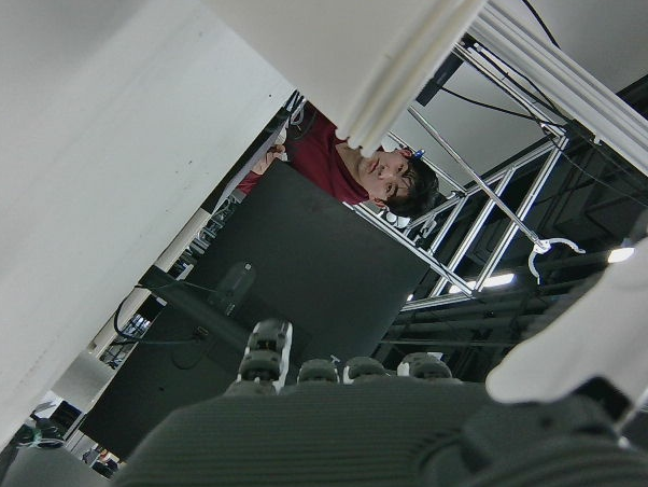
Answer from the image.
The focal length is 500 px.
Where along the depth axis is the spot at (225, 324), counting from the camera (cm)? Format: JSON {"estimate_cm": 70.5}
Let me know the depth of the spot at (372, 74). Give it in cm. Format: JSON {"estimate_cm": 15.5}
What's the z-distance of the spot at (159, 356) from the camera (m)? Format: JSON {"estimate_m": 0.775}
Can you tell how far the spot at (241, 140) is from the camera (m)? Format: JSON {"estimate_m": 0.587}
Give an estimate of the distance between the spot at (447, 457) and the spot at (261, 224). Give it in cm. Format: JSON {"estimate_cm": 74.4}
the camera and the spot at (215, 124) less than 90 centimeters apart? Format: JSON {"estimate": true}
